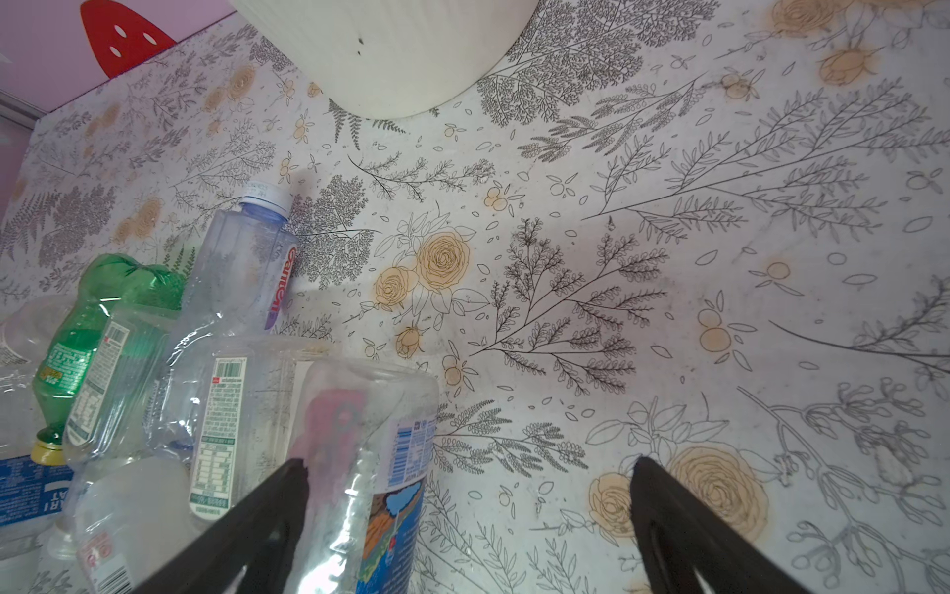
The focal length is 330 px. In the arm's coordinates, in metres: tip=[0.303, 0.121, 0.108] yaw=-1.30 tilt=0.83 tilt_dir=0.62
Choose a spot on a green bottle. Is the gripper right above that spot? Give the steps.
Green bottle: pixel (117, 279)
Where the gripper would land: (528, 441)
Offset right in the image ~ -0.313 m
Offset up in the image ~ 0.108 m
Image right, in the arm's axes = (cos(yaw), sin(yaw)) = (cos(-1.30), sin(-1.30)) = (0.267, -0.964)
Image up, in the arm's axes = (-sin(yaw), cos(yaw)) = (0.964, 0.267)
Move = offset right * image right + offset up * image up = -0.313 * (0.267, -0.964) + 0.108 * (0.964, 0.267) = (0.021, 0.331) m
Goal = tip + move = (0.303, 0.121) + (0.021, 0.331) = (0.324, 0.452) m
Distance to move = sqrt(0.021**2 + 0.331**2) = 0.332 m
Lined up (within 0.02 m)? 0.332 >= 0.02, so no
